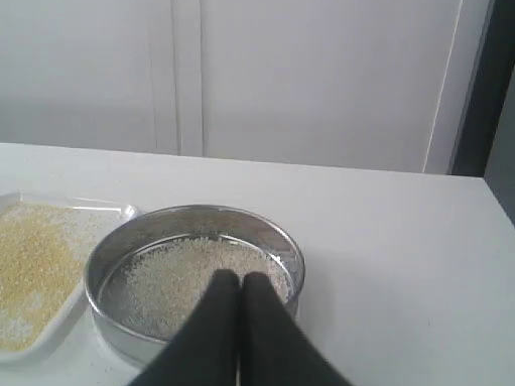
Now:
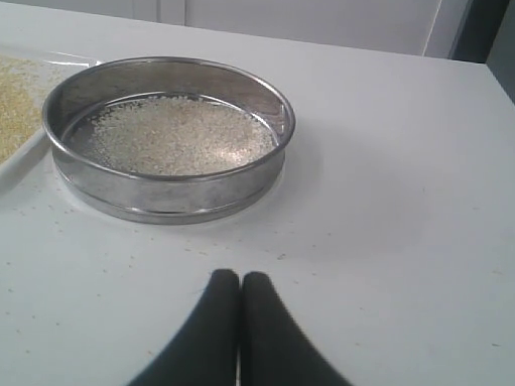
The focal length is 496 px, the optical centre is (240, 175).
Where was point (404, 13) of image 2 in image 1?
[405, 117]
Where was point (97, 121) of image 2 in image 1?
[129, 270]
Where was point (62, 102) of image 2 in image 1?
[100, 254]
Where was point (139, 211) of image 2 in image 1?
hidden
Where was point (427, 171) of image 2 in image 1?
[432, 303]
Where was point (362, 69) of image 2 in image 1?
[366, 191]
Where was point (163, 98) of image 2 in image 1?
[187, 240]
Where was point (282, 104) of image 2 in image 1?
[294, 251]
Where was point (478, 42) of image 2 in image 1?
[479, 140]
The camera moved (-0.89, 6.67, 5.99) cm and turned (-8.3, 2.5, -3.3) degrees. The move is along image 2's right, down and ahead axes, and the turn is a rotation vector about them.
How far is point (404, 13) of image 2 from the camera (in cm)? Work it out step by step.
Match in image 1: (405, 117)
Lens distortion: small
Without the rotation = (405, 117) rotated by (8.3, -2.5, 3.3) degrees = (390, 53)
Disparity in y = 53 - 13 = 40 px
Pixels from centre = 53 - 175 = -122 px
Depth = (focal length × move down - pixels from centre × move ahead) / disparity = (496 × 6.67 - (-122) × 5.99) / 40 = (3308.32 - (-730.78)) / 40 = 4039.1 / 40 = 101.0 cm
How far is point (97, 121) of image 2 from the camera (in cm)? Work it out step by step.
Match in image 1: (129, 270)
Lens distortion: small
Without the rotation = (129, 270) rotated by (8.3, -2.5, 3.3) degrees = (105, 191)
Disparity in y = 191 - 121 = 70 px
Pixels from centre = 191 - 175 = 16 px
Depth = (focal length × move down - pixels from centre × move ahead) / disparity = (496 × 6.67 - 16 × 5.99) / 70 = (3308.32 - 95.84) / 70 = 3212.48 / 70 = 45.9 cm
